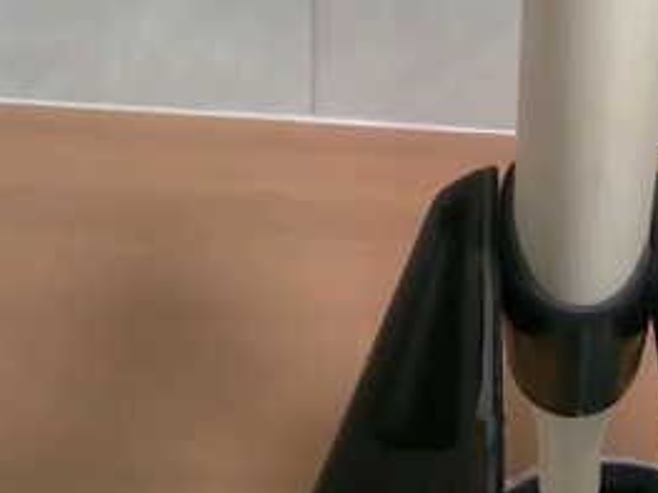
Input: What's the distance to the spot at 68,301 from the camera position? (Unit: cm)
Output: About 57.2 cm
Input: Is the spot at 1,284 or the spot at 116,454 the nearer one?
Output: The spot at 116,454
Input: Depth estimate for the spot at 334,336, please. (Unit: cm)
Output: About 56.1 cm
